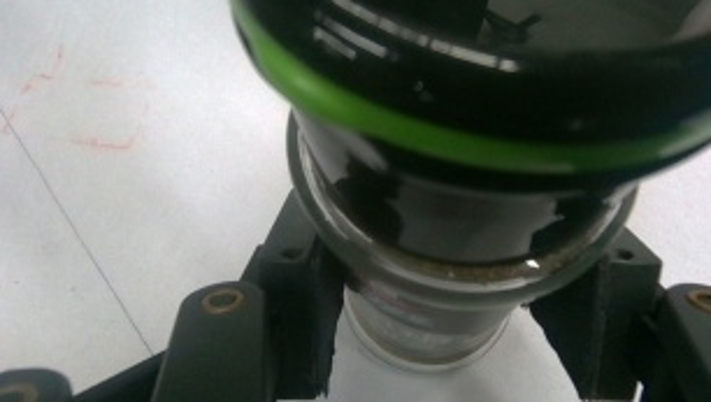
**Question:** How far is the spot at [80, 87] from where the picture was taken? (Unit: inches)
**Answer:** 6.6in from the camera.

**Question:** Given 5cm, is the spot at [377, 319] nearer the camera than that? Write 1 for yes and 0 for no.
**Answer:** 0

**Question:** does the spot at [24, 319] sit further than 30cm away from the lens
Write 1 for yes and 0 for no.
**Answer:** 0

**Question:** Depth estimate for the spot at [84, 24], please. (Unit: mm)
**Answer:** Looks like 178mm.

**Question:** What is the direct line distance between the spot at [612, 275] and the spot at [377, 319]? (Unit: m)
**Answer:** 0.038m

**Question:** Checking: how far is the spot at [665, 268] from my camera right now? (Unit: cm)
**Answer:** Somewhere near 12.8cm.

